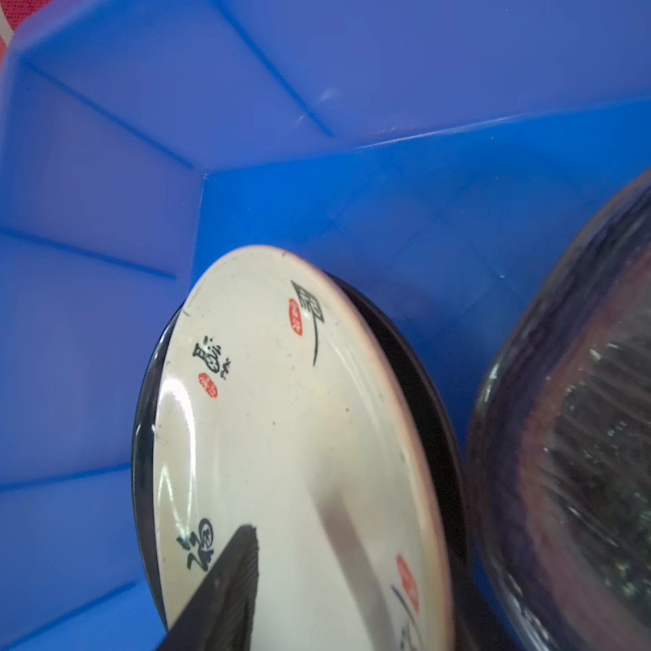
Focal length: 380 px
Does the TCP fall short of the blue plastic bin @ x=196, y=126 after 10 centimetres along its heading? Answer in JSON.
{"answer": true}
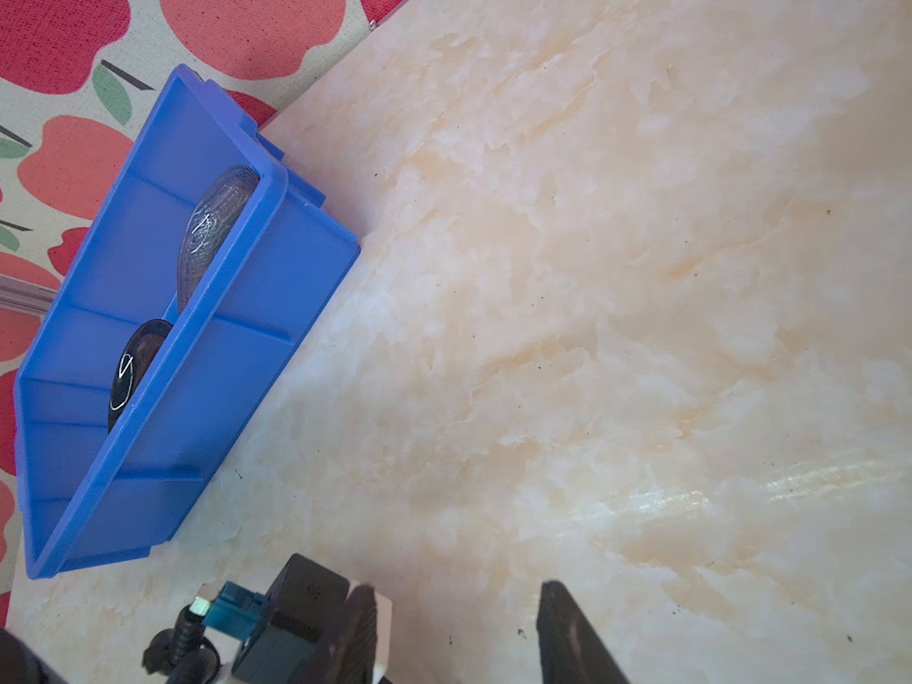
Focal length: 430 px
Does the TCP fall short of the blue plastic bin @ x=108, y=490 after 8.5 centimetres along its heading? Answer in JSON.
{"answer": true}
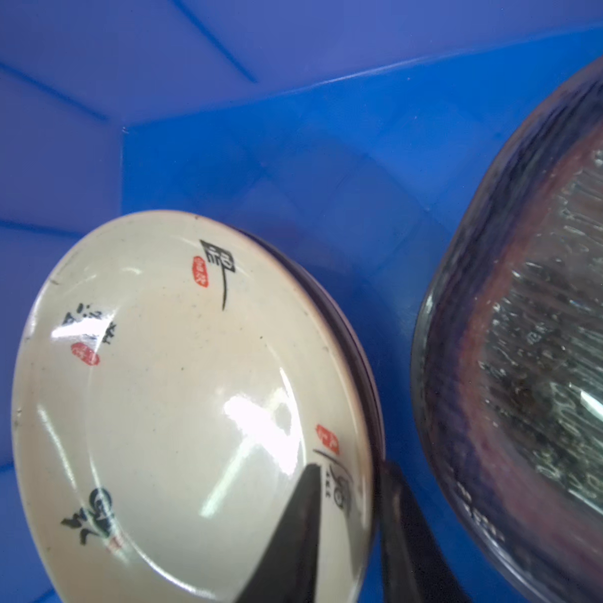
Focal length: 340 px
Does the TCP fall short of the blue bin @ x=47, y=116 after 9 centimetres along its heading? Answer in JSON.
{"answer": true}
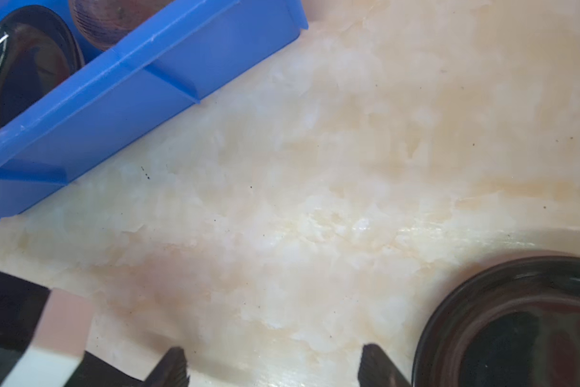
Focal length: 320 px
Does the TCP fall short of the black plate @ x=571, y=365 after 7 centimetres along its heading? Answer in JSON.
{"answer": false}
